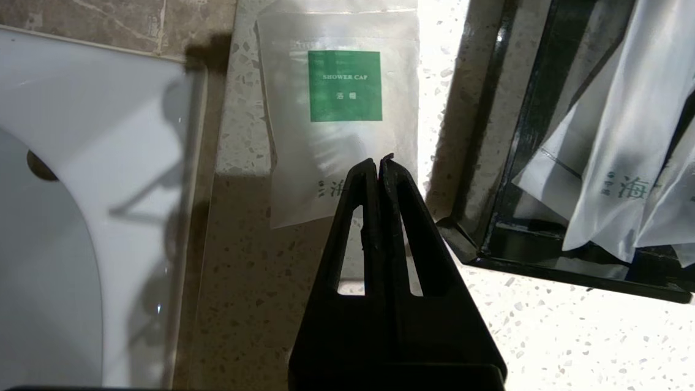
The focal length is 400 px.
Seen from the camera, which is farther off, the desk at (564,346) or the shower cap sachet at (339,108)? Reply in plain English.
Looking at the desk at (564,346) and the shower cap sachet at (339,108), the one further back is the desk.

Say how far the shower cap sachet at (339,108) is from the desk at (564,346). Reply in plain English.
The Euclidean distance from the shower cap sachet at (339,108) to the desk at (564,346) measures 16.9 cm.

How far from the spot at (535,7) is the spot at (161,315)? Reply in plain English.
The actual distance between the spot at (161,315) and the spot at (535,7) is close to 43.3 cm.

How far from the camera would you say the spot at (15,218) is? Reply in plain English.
The photo places the spot at (15,218) at a depth of 43.2 cm.

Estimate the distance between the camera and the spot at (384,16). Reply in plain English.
The distance from the camera to the spot at (384,16) comes out to 16.5 cm.

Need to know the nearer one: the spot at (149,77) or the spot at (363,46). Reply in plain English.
Comparing how far the spot at (149,77) and the spot at (363,46) are from the camera, the nearer is the spot at (363,46).

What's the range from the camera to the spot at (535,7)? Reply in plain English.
The spot at (535,7) appears at a camera distance of 14.8 cm.

